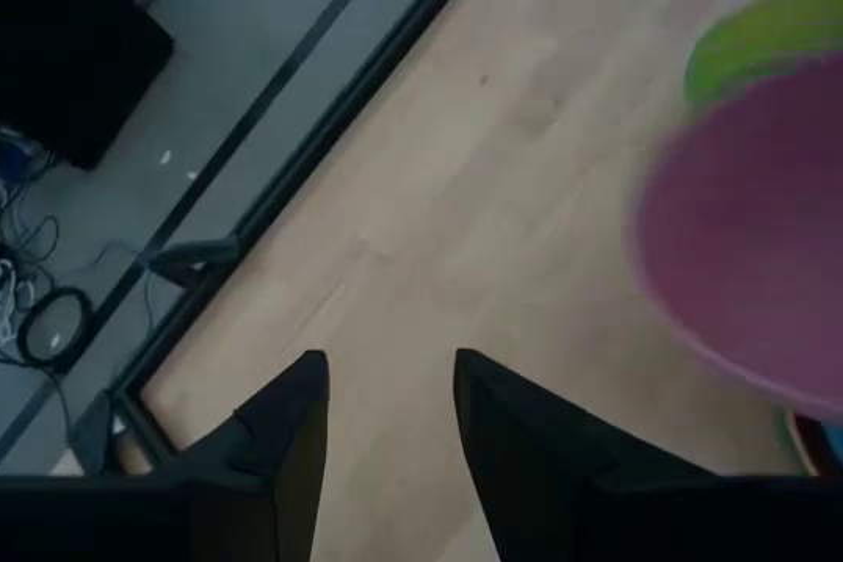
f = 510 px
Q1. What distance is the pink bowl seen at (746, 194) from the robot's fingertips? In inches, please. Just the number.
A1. 7.9

